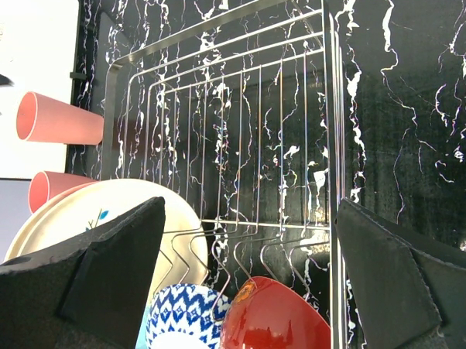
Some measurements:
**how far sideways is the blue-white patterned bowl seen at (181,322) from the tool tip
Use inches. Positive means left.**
+2.6

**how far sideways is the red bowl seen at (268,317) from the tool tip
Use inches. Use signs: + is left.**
-0.7

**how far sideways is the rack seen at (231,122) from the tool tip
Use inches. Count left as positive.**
+1.0

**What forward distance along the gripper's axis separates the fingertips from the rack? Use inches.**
9.4

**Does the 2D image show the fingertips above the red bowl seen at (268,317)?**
yes

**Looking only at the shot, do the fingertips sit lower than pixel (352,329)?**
no

